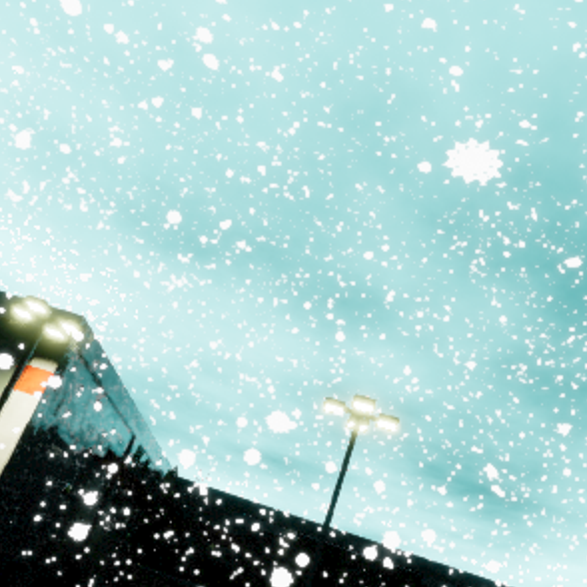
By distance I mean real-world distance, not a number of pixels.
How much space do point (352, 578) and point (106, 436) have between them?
537 inches

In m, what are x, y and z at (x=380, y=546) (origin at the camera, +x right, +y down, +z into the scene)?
(5.73, 16.92, 40.14)

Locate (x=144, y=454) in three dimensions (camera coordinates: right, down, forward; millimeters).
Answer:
(-8555, 9476, 35554)

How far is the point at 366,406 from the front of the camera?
1941cm

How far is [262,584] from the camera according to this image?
2925cm

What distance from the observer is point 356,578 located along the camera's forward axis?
29.3 m

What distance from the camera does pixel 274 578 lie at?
5.21m

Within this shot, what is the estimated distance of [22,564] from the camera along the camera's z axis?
24176 millimetres

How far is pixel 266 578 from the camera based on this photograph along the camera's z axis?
103 ft

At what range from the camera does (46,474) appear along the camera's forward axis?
24.5 meters

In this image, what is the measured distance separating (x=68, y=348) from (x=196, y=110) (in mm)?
16254

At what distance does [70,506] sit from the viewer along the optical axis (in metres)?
27.4

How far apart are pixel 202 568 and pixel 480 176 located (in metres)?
31.3

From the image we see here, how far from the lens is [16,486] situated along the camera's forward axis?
22.4 m

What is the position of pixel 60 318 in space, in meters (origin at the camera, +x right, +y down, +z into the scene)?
(-7.91, 1.05, 21.72)
